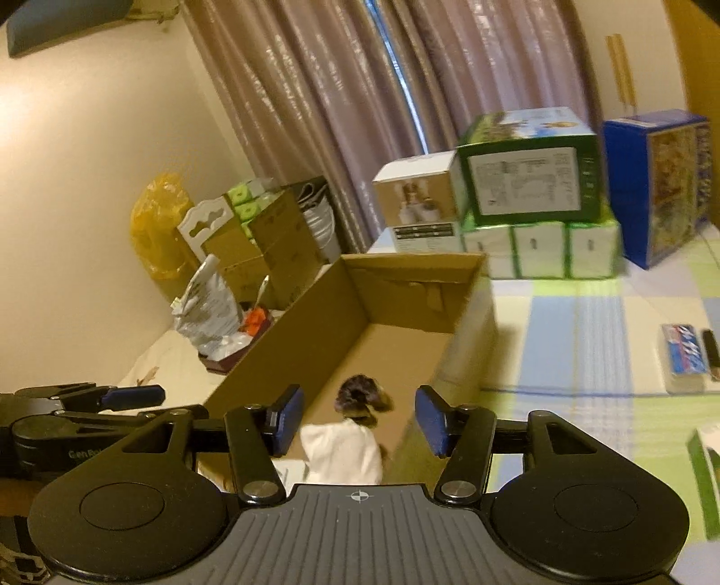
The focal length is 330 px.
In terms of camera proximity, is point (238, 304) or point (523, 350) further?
point (238, 304)

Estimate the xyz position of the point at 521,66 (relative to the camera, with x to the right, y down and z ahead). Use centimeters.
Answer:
(65.4, -98.9, 97.2)

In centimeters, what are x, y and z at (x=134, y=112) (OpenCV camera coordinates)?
(-115.6, -102.8, 122.0)

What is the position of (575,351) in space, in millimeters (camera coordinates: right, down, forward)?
(271, 49, 359)

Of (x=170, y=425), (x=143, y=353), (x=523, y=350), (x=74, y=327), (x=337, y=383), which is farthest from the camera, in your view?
(x=143, y=353)

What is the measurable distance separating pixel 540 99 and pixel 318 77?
3.314 feet

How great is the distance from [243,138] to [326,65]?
0.699m

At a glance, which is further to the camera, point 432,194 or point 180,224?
point 180,224

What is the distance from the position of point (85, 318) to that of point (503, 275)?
63.92 inches

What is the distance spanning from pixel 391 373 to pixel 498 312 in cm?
18.2

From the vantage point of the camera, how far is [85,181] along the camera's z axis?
1.086m

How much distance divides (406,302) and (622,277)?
0.354m

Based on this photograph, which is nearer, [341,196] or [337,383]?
[337,383]

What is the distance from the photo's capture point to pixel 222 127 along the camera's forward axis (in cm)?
169.6

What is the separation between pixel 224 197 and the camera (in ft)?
4.947

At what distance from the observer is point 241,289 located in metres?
1.277

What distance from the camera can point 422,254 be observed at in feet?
1.329

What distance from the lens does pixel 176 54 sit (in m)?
1.320

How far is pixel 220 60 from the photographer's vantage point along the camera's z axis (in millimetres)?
1414

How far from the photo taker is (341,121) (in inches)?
56.76

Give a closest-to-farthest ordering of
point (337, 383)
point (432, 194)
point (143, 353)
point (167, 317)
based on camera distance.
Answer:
point (337, 383) < point (432, 194) < point (143, 353) < point (167, 317)

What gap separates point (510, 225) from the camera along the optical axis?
1.482 feet

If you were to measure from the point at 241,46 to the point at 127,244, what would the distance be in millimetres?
1207
